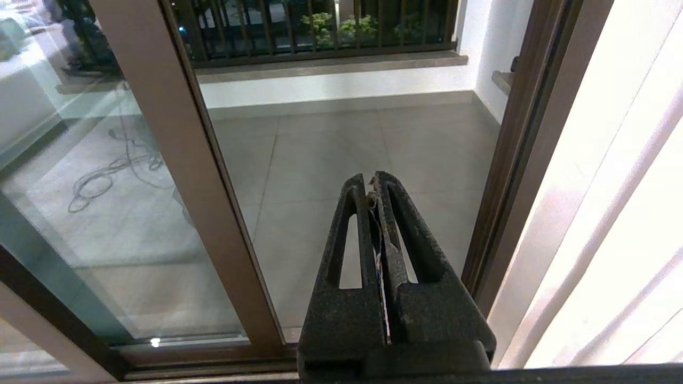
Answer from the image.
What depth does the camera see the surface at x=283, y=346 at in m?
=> About 0.962m.
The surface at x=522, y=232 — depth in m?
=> About 0.551m.
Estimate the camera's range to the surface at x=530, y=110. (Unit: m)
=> About 0.473m.
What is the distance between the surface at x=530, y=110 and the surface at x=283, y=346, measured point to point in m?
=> About 0.852m.
